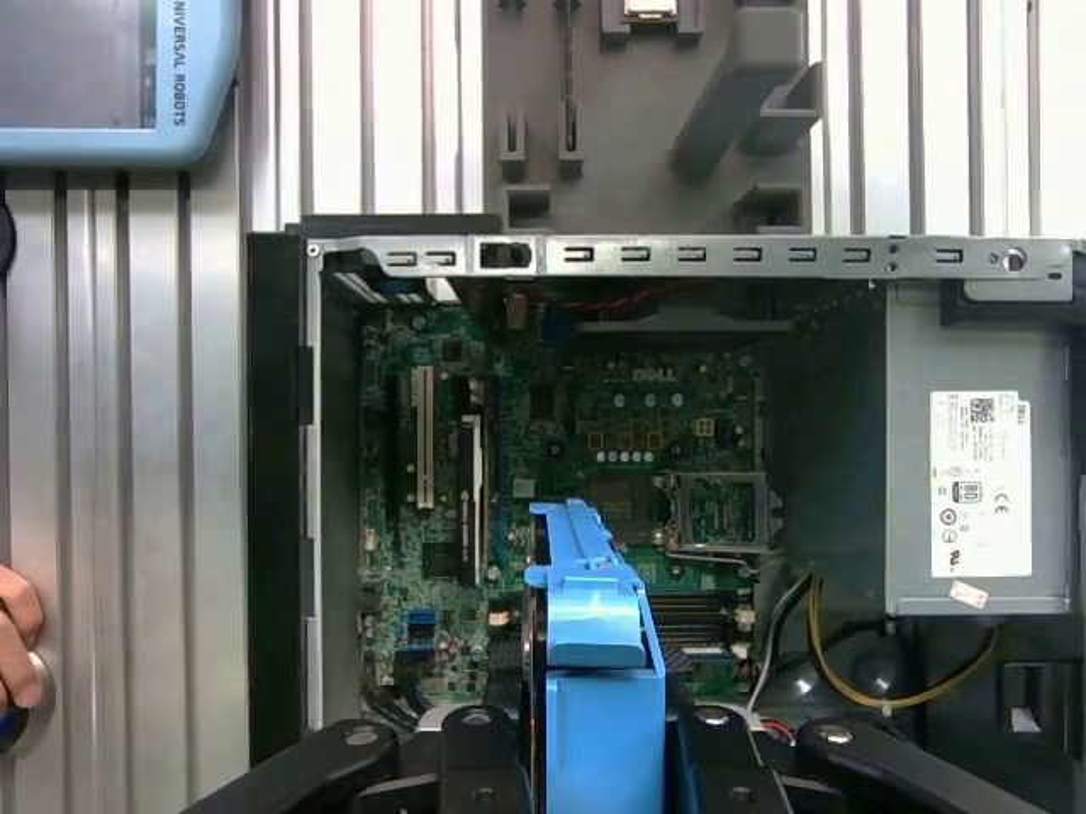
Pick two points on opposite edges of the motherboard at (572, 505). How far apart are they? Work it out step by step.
True span ≈ 24.0 cm
Endpoints: (362, 505), (761, 505)
Span in pixels = 761 − 362 = 399 px
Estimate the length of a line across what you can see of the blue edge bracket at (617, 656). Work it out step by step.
True span ≈ 2.1 cm
Endpoints: (547, 663), (660, 652)
Span in pixels = √((660 − 547)² + (663 − 652)²) = 114 px
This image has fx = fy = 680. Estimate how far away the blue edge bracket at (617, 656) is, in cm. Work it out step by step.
Depth = focal length × true span / span in pixels = 680 × 2.1 / 114 = 12.5 cm
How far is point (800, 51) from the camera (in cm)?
29.0
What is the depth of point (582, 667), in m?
0.122
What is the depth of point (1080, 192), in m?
0.440
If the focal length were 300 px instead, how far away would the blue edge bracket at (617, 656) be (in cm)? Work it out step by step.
Depth = focal length × true span / span in pixels = 300 × 2.1 / 114 = 5.5 cm
